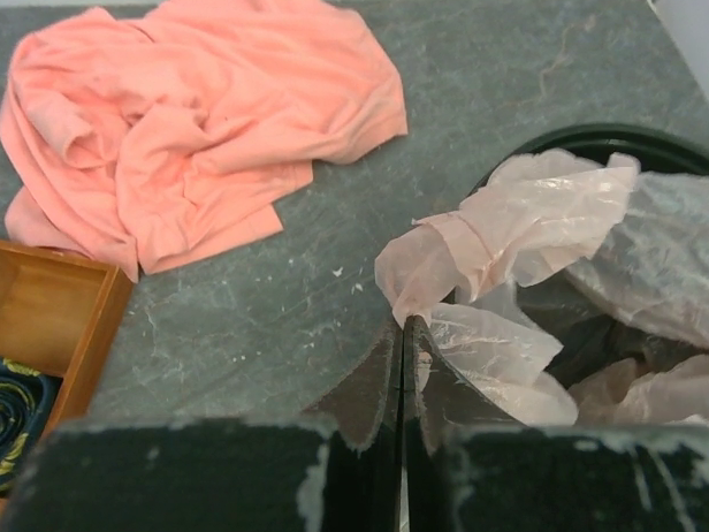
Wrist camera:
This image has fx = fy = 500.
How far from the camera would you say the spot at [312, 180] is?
51.8 cm
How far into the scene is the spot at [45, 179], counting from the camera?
46.6 cm
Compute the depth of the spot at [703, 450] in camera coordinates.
3.0 cm
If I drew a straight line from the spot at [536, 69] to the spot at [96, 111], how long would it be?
51.2 cm
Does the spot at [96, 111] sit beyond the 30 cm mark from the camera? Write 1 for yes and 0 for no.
1
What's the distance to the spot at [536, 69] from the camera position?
63.2 cm
